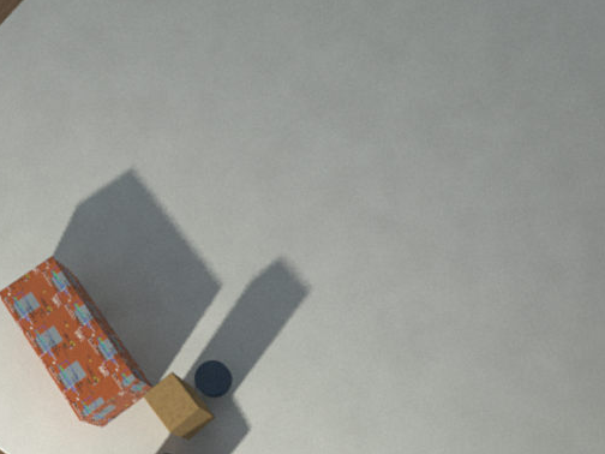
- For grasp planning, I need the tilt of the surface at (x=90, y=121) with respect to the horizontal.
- 0 deg
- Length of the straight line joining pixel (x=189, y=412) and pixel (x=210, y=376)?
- 9 cm
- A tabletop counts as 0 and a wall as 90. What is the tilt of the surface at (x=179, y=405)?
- 0 deg
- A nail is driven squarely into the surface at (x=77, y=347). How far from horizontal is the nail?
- 90 deg
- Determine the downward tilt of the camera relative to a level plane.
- 67 deg
